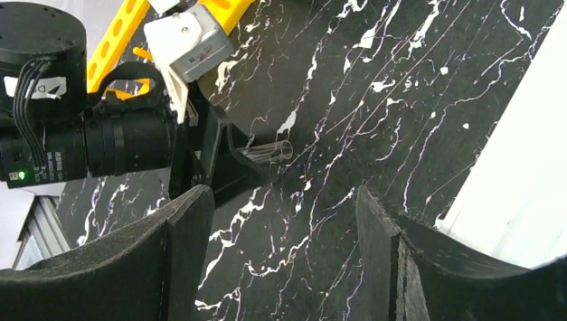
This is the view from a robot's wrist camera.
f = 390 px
For this image, determine the depth of the spot at 177,22. Answer in a sentence.

The camera's distance to the spot at 177,22 comes out to 26 cm.

distance from the spot at 185,86 to the spot at 370,245? Answer in a sentence.

The distance of the spot at 185,86 from the spot at 370,245 is about 20 cm.

Please identify which of the spot at 244,221 and the spot at 171,314 is nearest the camera. Answer in a sentence.

Between the spot at 244,221 and the spot at 171,314, the one closer to the camera is the spot at 171,314.

Does the camera see the spot at 216,153 at a greater distance than the spot at 370,245? (yes/no)

yes

How far apart, point to point, are the spot at 171,314 and the spot at 244,221? Answer in a sentence.

The distance from the spot at 171,314 to the spot at 244,221 is 30 cm.

How far is the spot at 344,247 from where the picture was taken? Answer in a sentence.

The camera is separated from the spot at 344,247 by 33 cm.

